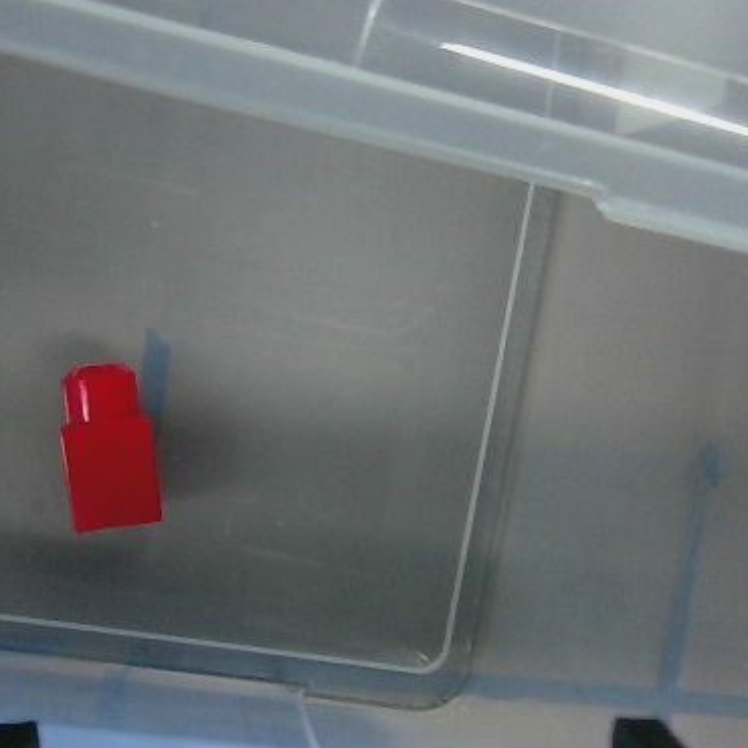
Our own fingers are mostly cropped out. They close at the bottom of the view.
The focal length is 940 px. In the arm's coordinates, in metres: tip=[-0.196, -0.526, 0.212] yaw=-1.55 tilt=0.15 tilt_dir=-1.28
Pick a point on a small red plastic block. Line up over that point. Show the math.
Small red plastic block: at (112, 472)
Where the gripper would land: (212, 510)
Gap right in the picture: about -0.038 m
Gap up in the picture: about 0.021 m
Picture right, in the arm's axes = (cos(yaw), sin(yaw)) = (cos(-1.55), sin(-1.55)) = (0.021, -1.000)
Picture up, in the arm's axes = (-sin(yaw), cos(yaw)) = (1.000, 0.021)
Move = gap right * picture right + gap up * picture up = -0.038 * (0.021, -1.000) + 0.021 * (1.000, 0.021) = (0.020, 0.038) m
Goal = tip + move = (-0.196, -0.526) + (0.020, 0.038) = (-0.176, -0.488) m
Length of the move = sqrt(0.020^2 + 0.038^2) = 0.043 m
Already lined up (within 0.02 m)? 0.043 >= 0.02, so no
